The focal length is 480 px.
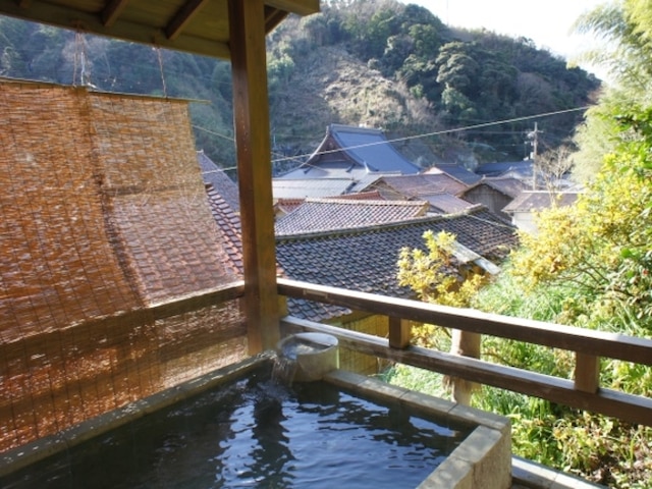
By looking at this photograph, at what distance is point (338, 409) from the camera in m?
2.16

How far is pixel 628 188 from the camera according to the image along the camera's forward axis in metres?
3.04

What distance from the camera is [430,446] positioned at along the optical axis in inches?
73.9

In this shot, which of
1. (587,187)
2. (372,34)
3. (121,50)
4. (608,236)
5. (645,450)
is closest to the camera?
(645,450)

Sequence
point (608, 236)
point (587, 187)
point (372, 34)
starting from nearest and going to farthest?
point (608, 236) → point (587, 187) → point (372, 34)

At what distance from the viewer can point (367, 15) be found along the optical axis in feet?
128

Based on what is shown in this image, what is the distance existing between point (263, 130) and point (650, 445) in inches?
93.1

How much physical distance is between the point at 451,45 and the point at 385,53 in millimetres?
5388

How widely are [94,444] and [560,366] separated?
2473 mm

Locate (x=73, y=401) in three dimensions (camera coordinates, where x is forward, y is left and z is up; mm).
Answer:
(2076, 1100, -686)

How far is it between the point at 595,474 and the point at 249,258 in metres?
1.99

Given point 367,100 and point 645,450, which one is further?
point 367,100

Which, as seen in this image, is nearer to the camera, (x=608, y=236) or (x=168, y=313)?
(x=168, y=313)

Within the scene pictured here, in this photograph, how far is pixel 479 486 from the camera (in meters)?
1.62

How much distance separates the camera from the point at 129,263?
7.54 ft

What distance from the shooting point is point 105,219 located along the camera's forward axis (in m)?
2.26

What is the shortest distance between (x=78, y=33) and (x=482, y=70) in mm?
32771

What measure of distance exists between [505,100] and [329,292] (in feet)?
106

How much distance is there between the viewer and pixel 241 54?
8.05 ft

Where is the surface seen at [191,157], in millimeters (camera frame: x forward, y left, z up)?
(2650, 752, 485)

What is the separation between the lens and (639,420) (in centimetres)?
160

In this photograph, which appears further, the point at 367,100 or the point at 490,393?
the point at 367,100

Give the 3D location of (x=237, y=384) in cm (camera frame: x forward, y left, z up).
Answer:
(235, 43, -69)
